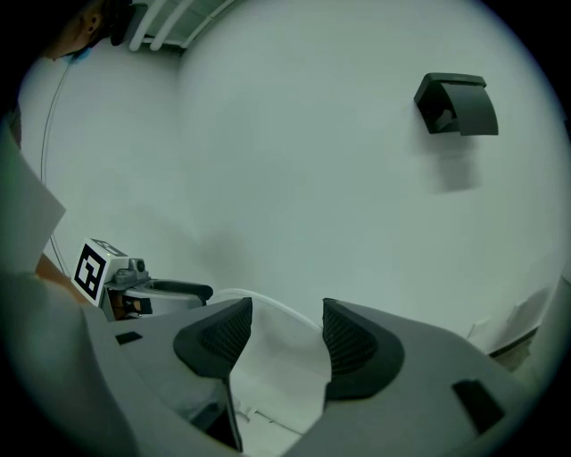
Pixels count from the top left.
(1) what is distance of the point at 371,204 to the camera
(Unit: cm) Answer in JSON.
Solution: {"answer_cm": 30.0}
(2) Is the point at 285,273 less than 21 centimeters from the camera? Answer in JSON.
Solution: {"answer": false}
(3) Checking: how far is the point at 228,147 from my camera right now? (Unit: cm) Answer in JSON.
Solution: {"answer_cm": 46.1}
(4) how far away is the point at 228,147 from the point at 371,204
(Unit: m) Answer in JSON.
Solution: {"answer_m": 0.536}
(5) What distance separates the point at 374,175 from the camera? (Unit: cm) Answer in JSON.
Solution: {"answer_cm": 27.8}
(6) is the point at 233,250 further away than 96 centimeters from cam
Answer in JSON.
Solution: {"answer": false}
